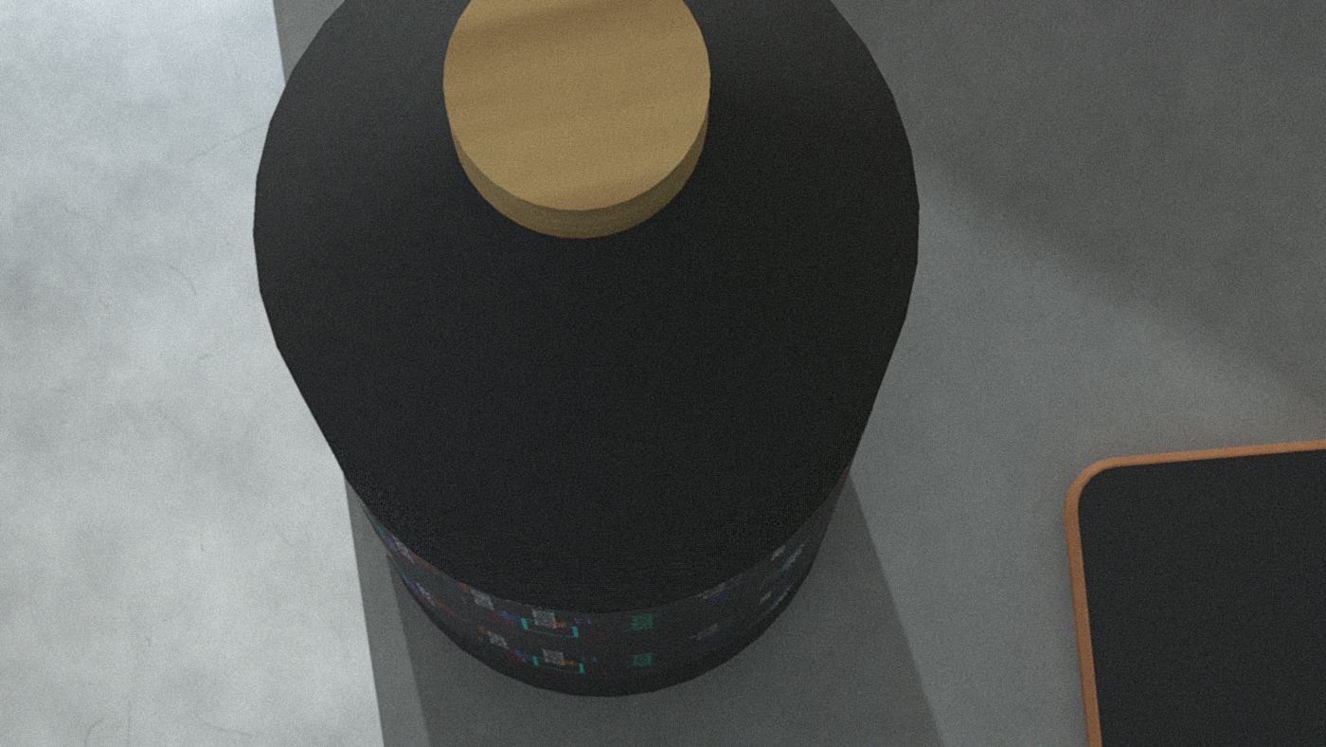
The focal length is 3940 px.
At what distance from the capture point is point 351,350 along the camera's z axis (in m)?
0.501

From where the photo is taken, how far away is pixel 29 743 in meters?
1.489

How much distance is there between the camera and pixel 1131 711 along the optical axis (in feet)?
2.409

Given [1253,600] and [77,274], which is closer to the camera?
[1253,600]

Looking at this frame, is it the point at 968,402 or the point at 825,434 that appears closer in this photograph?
the point at 825,434

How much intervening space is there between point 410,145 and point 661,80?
0.046 meters

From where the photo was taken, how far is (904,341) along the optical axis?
75.4 centimetres

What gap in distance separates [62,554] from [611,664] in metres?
0.857

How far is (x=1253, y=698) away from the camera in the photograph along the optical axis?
73.5cm

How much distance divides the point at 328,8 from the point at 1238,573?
205 mm

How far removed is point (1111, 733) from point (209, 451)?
81.6 centimetres

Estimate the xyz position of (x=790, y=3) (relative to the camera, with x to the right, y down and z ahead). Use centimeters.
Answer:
(1.7, -4.8, 51.2)

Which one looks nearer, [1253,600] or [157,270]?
[1253,600]

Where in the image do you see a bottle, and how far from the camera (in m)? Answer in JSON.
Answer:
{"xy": [590, 309], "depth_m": 0.473}

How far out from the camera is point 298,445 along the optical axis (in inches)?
59.36

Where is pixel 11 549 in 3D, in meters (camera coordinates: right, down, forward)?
(-0.248, 0.067, 1.501)

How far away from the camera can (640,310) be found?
18.68 inches

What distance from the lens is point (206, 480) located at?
4.939ft
